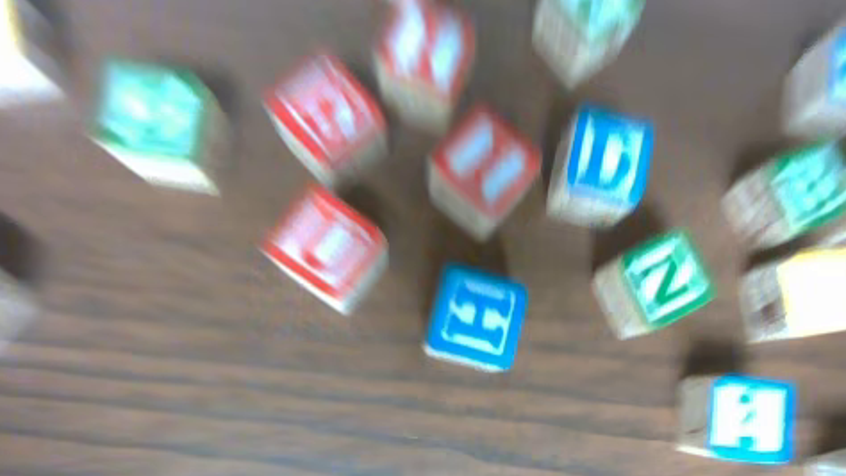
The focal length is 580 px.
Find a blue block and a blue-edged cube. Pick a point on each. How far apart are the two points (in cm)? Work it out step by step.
Blue block: pixel (750, 402), depth ~ 21.5 cm
Blue-edged cube: pixel (481, 300), depth ~ 20.5 cm
Gap in the image plane ~ 10.7 cm
Depth gap = 21.5 - 20.5 = 1.0 cm
Straight-line distance = sqrt(gap in the image plane**2 + depth gap**2) = sqrt(10.7**2 + 1.0**2) = 10.7 cm
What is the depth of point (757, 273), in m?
0.242
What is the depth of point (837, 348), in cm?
25.7
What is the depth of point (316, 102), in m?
0.205
